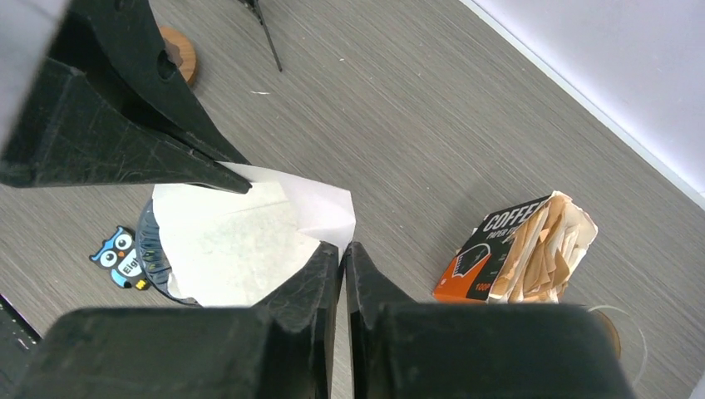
What's farther from the viewpoint: the filter at x=241, y=233 or the spot at pixel x=549, y=130?
Answer: The spot at pixel x=549, y=130.
As seen in the photo, which lies farther from the camera: the spot at pixel x=392, y=278 or the spot at pixel x=334, y=210?
Answer: The spot at pixel x=392, y=278.
What's the z-distance of the spot at pixel x=465, y=63 from the camera? (in cm)
Answer: Approximately 52.6 cm.
Is the spot at pixel x=128, y=194 less than 60 cm away from where the picture was taken? Write 1 for yes and 0 for no.
Answer: 1
